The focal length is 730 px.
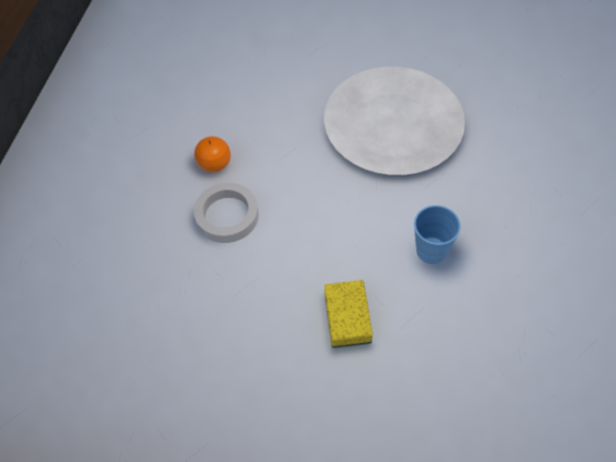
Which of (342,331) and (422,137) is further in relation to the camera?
(422,137)

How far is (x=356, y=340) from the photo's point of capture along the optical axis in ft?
3.64

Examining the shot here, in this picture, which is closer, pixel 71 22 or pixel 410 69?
pixel 410 69

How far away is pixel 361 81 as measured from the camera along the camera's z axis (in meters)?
1.39

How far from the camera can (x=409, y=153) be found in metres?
1.31

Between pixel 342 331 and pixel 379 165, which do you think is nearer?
pixel 342 331

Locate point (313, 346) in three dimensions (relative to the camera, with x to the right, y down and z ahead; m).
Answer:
(0.009, 0.177, 1.128)

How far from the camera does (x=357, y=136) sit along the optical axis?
1.33 m

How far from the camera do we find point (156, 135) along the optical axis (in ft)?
4.45

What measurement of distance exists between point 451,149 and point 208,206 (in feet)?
1.43

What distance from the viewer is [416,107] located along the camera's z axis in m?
1.37

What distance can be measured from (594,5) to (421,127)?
1.670ft

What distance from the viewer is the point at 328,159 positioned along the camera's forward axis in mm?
1315

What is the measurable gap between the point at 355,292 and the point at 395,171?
0.25m

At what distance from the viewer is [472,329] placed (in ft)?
3.71

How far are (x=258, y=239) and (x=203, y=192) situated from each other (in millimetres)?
126

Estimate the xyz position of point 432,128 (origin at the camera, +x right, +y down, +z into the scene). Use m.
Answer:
(0.228, -0.188, 1.339)
